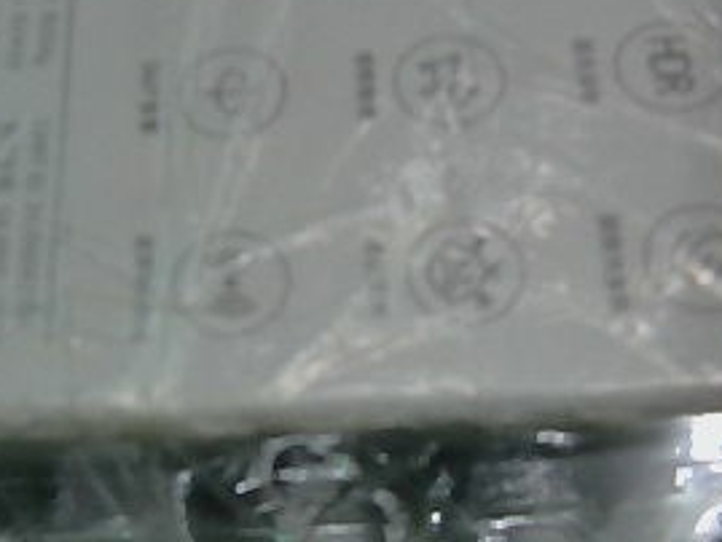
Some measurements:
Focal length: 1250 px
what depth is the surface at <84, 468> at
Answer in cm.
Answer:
Approx. 10.6 cm.
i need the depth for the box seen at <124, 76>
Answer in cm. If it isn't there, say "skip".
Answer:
Approx. 11.5 cm.
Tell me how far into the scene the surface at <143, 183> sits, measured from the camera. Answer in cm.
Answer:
Approx. 10.9 cm.
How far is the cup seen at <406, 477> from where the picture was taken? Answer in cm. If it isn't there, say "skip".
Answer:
skip
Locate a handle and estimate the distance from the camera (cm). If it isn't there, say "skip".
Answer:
skip
